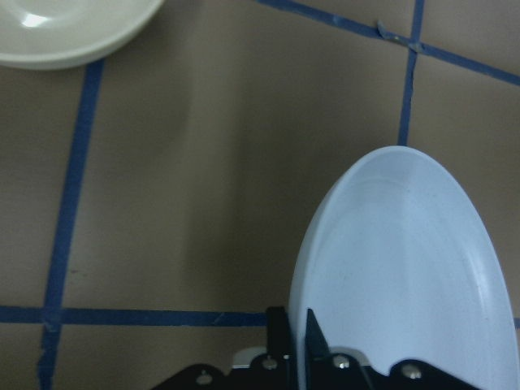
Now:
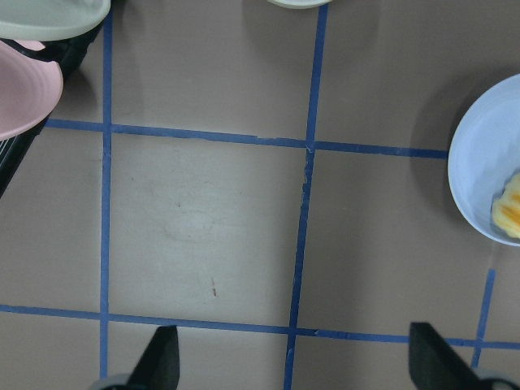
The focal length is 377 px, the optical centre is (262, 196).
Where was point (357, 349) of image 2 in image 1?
out of view
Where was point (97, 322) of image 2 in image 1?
out of view
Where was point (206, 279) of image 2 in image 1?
out of view
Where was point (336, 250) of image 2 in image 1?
out of view
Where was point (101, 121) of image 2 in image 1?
out of view
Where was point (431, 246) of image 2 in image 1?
out of view
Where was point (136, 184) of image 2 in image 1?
out of view
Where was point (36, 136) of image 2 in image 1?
out of view
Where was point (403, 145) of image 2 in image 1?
[231, 310]
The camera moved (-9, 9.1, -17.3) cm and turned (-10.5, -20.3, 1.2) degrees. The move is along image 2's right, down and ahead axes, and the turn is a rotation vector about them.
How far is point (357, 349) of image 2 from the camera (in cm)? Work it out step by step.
In image 1: out of view, so can't triangulate
Depth by eye ≈ 48.8 cm
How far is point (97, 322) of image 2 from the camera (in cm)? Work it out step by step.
In image 1: out of view, so can't triangulate
Depth by eye ≈ 48.3 cm
